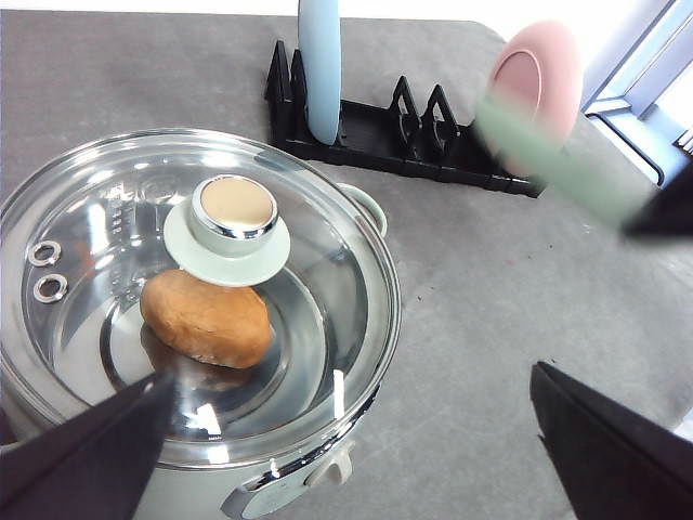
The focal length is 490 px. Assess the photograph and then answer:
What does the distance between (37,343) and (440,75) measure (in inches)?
31.46

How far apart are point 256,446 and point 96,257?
19.4 cm

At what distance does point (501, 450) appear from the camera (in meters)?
0.46

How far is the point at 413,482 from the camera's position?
41.2cm

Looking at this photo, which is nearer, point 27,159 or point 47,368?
point 47,368

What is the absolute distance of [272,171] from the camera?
1.251 ft

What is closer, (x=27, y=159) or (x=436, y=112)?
(x=27, y=159)

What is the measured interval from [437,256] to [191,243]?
0.37 m

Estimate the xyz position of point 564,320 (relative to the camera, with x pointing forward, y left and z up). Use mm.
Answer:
(600, -248, -74)

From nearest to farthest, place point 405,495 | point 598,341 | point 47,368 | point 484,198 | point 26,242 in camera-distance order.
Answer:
point 47,368 < point 26,242 < point 405,495 < point 598,341 < point 484,198

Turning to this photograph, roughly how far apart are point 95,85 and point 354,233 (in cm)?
39.8

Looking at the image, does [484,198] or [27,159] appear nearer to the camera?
[27,159]

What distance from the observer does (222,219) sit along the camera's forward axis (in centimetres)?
25.9

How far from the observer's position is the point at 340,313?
398 millimetres

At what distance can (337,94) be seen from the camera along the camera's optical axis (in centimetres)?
51.8

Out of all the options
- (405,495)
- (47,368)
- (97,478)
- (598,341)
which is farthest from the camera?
(598,341)

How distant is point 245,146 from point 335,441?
226 millimetres

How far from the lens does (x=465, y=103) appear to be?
858 millimetres

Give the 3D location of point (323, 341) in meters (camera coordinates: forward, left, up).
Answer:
(0.413, 0.031, -0.069)

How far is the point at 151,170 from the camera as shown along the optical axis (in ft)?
1.17

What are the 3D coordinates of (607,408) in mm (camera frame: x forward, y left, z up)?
(95, -47, -29)

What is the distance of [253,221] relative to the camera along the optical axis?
265 millimetres

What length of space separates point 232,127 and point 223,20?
0.25m
